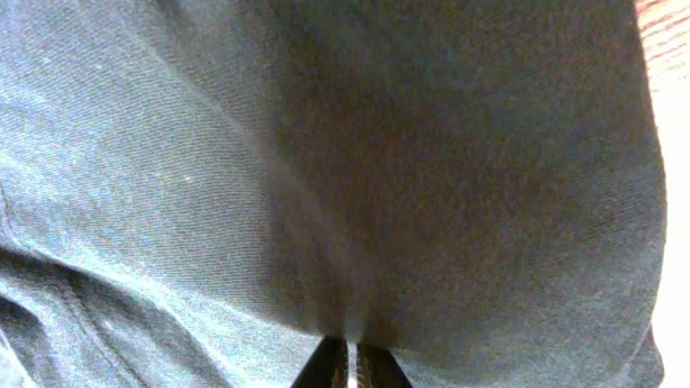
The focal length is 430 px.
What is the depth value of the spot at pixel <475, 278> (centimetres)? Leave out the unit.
10.8

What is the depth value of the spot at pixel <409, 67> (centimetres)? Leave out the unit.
8.9

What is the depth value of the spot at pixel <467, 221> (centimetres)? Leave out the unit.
10.2

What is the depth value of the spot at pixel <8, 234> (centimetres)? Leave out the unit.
13.7

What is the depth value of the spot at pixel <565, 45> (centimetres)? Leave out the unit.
8.3

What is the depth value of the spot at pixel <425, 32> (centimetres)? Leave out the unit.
8.5

